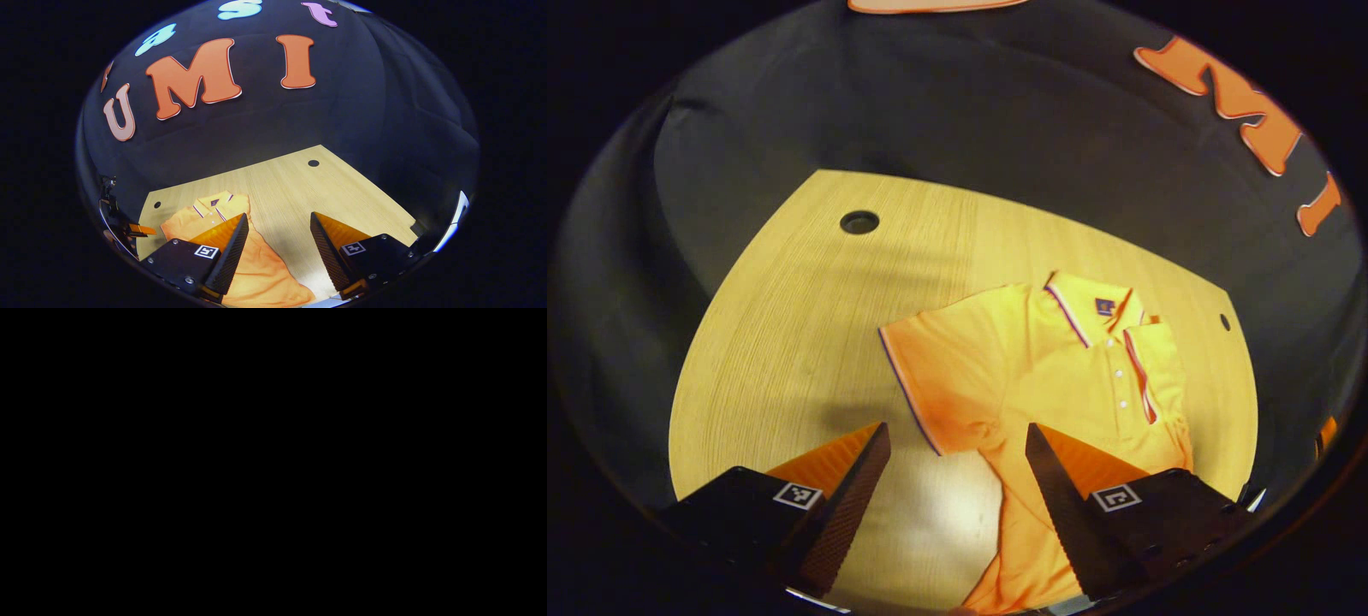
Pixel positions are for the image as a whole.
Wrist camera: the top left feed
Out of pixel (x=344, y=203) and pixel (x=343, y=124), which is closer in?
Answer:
pixel (x=344, y=203)
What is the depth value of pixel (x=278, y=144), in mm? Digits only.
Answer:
639
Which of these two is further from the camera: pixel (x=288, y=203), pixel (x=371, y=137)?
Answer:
pixel (x=371, y=137)
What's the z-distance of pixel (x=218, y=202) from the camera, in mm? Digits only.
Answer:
461
